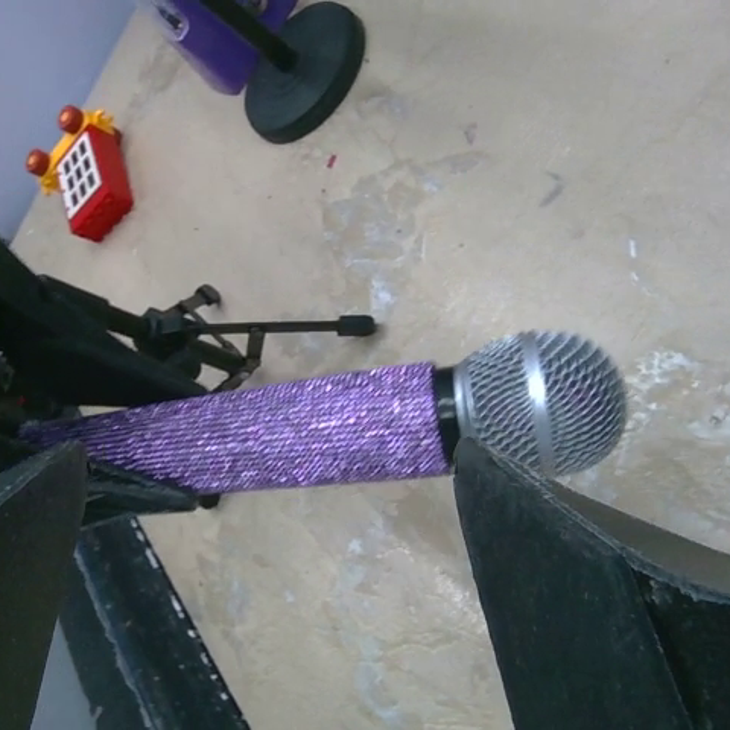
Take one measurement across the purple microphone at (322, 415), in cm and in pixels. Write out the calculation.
Physical size ≈ 22.0 cm
Edge pixels: (23, 431), (626, 399)
Apparent size = sqrt((626 - 23)^2 + (431 - 399)^2) = 604 px
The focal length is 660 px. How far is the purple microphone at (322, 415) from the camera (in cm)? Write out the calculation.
Distance = focal length * physical size / apparent size = 660 * 22.0 / 604 = 24.0 cm
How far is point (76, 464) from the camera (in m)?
0.140
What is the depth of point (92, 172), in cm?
63.6
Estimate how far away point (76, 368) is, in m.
0.252
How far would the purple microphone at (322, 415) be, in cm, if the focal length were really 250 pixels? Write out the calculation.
Distance = focal length * physical size / apparent size = 250 * 22.0 / 604 = 9.1 cm
